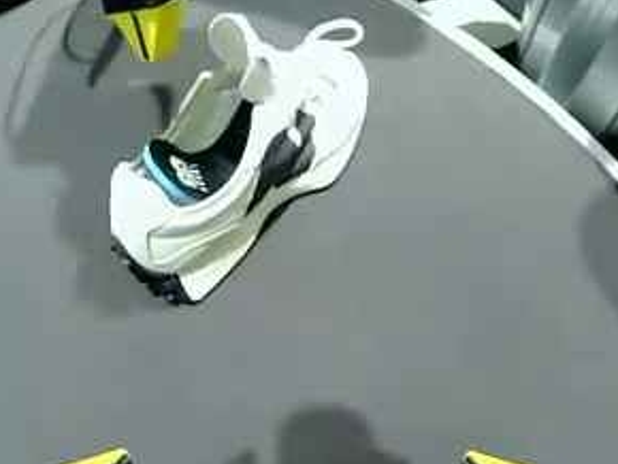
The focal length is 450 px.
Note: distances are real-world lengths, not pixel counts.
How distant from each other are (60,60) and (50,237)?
291 mm

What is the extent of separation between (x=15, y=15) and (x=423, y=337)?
0.803m

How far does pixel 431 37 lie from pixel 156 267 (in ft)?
1.524

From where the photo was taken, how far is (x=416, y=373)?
326mm

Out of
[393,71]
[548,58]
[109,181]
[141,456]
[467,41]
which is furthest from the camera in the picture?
[548,58]

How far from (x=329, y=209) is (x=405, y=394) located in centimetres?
17.2

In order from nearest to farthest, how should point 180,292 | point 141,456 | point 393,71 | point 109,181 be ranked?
1. point 141,456
2. point 180,292
3. point 109,181
4. point 393,71

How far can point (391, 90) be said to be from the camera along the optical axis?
485 millimetres

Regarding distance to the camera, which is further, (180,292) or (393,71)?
(393,71)

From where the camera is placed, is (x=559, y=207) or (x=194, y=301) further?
(x=559, y=207)

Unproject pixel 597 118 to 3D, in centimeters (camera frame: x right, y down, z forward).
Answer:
(55.2, -24.3, 72.9)

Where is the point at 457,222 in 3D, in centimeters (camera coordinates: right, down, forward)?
(13.5, -1.1, 39.8)

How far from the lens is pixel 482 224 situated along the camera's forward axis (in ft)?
1.308

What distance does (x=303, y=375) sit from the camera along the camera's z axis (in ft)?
1.057

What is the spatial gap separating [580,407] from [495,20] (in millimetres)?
1000

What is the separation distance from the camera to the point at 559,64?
693 mm

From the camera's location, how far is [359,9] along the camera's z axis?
1.886ft

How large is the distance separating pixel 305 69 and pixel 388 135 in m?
0.123

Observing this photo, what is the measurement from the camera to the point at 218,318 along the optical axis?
1.124 ft

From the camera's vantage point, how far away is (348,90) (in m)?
0.402

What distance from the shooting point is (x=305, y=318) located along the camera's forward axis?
13.62 inches

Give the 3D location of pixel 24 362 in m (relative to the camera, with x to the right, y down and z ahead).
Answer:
(-0.242, 0.101, 0.314)

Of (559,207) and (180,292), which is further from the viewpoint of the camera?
(559,207)
